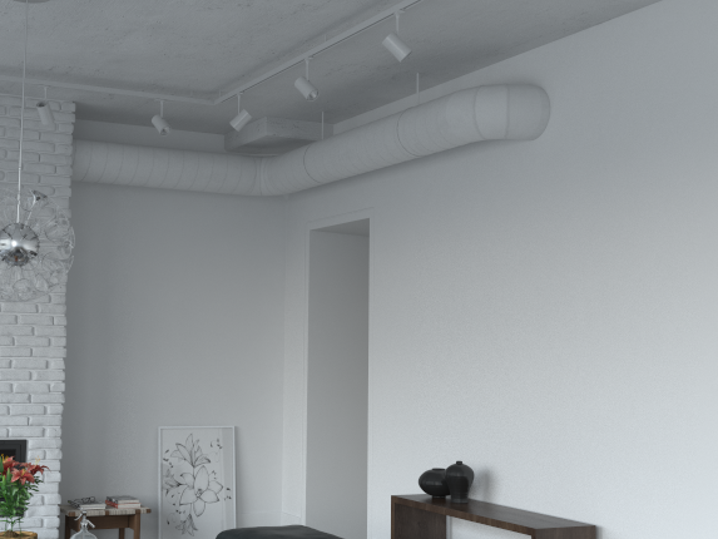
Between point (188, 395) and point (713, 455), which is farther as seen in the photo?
point (188, 395)

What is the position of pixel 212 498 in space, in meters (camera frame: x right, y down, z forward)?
(-1.14, 1.78, 8.64)

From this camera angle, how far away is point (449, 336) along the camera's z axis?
7083mm

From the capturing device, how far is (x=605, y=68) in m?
5.95

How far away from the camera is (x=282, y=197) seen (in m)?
9.19

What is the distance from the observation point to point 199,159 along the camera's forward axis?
8333mm

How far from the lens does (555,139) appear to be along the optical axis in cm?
628

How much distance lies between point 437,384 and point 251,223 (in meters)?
2.57

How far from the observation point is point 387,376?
770 cm

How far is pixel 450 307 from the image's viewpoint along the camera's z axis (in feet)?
23.2

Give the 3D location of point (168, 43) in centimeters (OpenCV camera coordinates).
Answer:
(-110, -131, 631)

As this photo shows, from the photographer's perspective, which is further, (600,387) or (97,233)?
(97,233)

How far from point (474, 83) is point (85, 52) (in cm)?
239

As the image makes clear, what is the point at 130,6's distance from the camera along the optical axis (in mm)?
5634

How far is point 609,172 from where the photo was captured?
5894 millimetres

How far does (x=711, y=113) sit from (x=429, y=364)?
2.64 m

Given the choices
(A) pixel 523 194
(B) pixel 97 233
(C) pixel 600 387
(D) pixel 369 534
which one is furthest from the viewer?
(B) pixel 97 233

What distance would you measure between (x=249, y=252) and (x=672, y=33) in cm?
433

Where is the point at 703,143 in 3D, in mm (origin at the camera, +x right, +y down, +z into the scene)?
(1602, -591, 5355)

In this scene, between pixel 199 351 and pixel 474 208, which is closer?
pixel 474 208

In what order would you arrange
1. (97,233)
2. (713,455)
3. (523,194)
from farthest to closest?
(97,233)
(523,194)
(713,455)

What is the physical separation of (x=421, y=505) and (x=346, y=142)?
2448 millimetres

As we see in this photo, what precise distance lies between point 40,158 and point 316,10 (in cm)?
280
